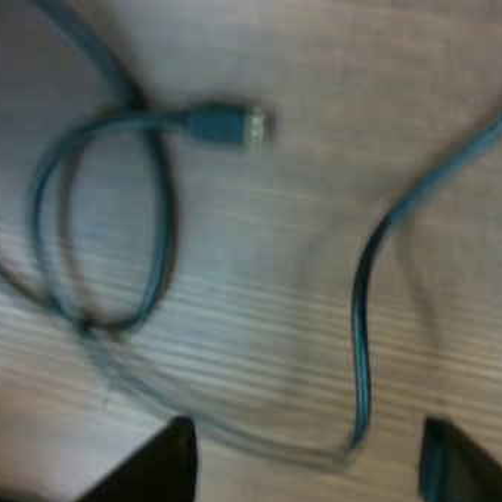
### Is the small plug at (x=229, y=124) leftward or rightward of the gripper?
left

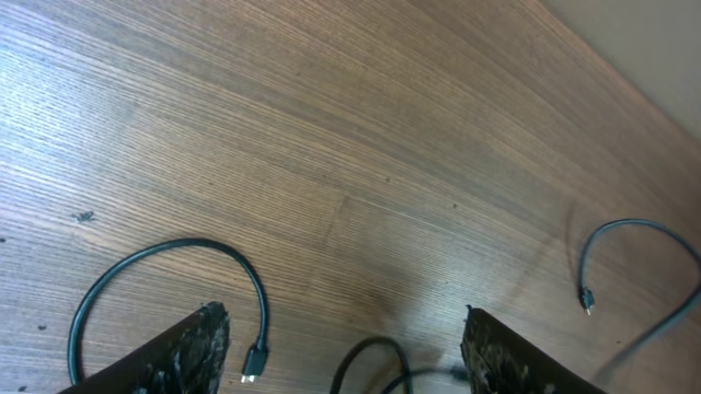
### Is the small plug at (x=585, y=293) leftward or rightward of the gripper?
right

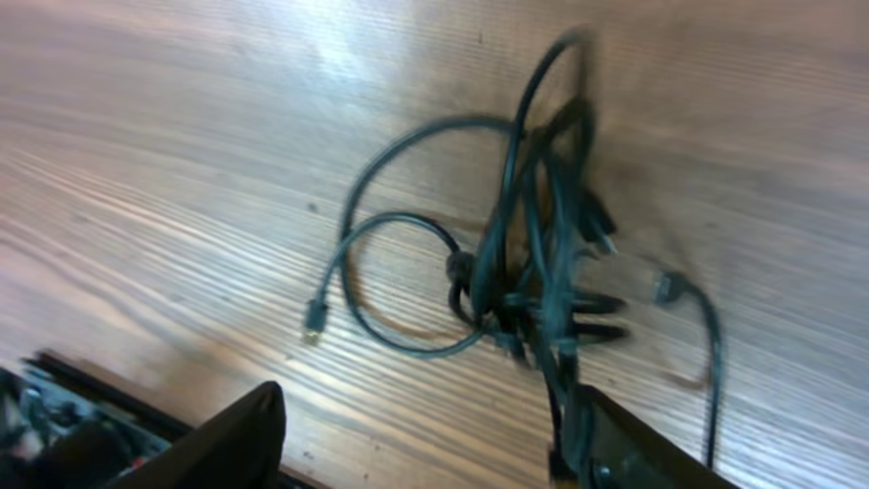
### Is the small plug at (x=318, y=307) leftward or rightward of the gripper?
left

